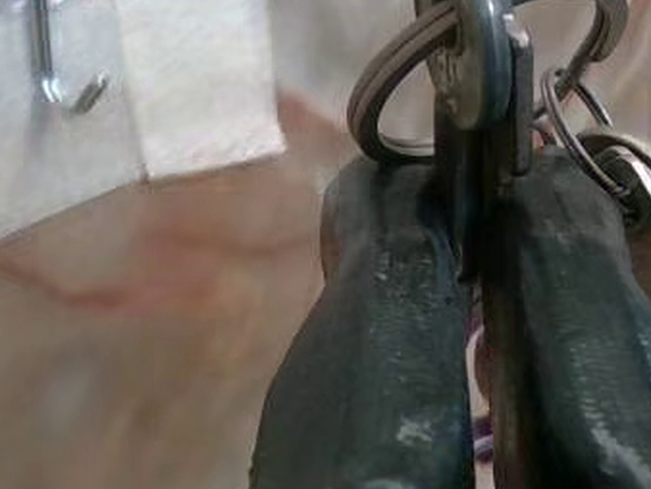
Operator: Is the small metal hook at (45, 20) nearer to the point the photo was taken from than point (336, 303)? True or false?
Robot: False
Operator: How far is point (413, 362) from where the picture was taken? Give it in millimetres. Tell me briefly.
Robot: In camera coordinates, point (413, 362) has a depth of 64 mm.
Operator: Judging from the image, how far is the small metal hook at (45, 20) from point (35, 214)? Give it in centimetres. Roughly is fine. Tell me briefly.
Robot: The small metal hook at (45, 20) and point (35, 214) sit about 3 cm from each other.
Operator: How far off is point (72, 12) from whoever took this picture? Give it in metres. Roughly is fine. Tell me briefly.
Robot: The camera sees point (72, 12) at a depth of 0.12 m.
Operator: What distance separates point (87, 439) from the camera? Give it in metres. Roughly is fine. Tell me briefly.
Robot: In this image, the depth of point (87, 439) is roughly 0.17 m.
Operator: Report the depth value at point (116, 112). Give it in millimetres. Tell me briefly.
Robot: The distance between the lens and point (116, 112) is 139 mm.
